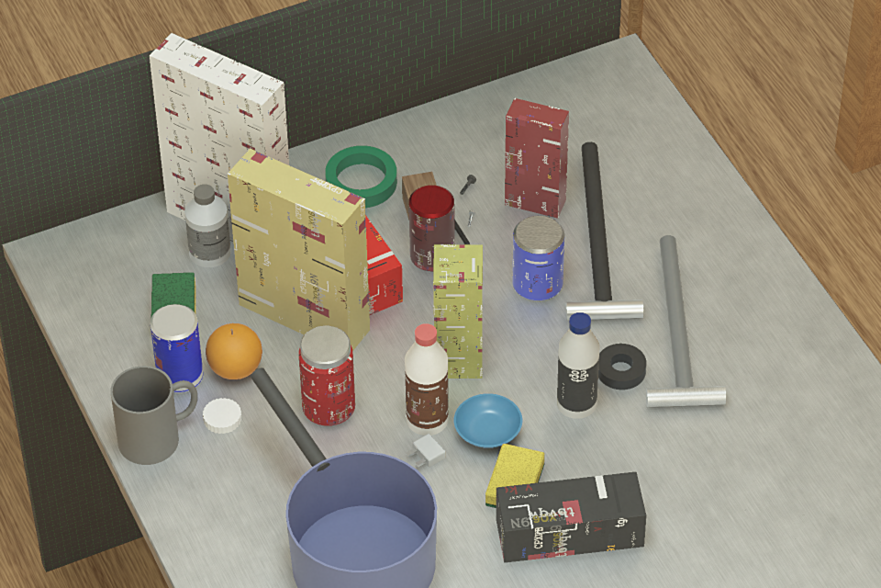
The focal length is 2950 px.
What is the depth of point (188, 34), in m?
5.97
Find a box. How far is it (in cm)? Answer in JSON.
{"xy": [570, 516], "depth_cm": 393.3}
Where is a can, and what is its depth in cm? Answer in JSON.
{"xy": [429, 223], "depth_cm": 424.1}
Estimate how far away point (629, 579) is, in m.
3.95
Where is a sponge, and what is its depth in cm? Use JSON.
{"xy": [514, 469], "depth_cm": 404.2}
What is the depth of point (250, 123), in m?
4.14
